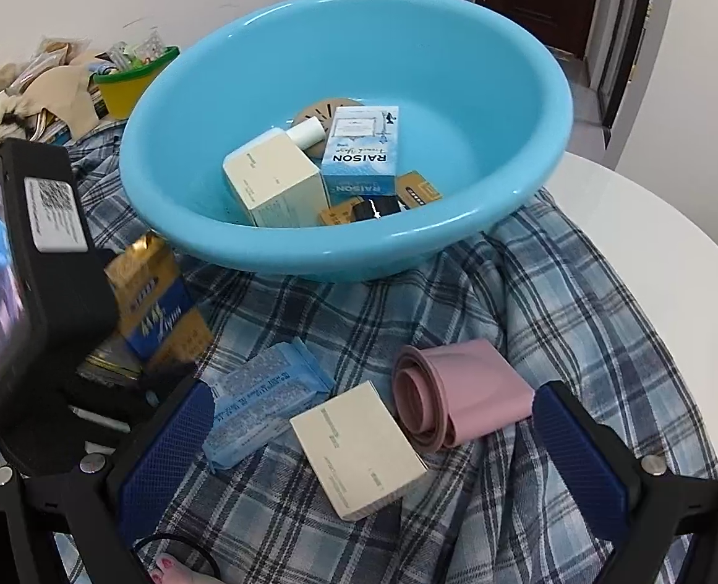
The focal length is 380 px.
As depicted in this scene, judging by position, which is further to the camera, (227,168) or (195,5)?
(195,5)

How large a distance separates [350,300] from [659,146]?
1.485m

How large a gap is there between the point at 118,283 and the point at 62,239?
85 millimetres

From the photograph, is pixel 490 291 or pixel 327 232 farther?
pixel 490 291

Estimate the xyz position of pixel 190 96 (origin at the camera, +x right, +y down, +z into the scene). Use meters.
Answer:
(-0.142, -0.160, 0.263)

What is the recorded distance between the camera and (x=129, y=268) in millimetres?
174

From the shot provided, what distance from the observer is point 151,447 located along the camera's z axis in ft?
0.240

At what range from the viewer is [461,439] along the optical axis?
0.169 metres

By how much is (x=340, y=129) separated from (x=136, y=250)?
0.611ft

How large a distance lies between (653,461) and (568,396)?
0.108ft

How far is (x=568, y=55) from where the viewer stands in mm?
2866

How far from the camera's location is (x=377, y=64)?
1.058 feet

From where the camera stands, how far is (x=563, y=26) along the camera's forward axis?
2655mm

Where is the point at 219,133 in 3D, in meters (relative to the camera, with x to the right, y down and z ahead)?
(-0.126, -0.139, 0.302)

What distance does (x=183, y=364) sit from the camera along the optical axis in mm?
213

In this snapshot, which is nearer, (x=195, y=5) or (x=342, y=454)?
(x=342, y=454)

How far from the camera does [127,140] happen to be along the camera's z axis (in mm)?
206
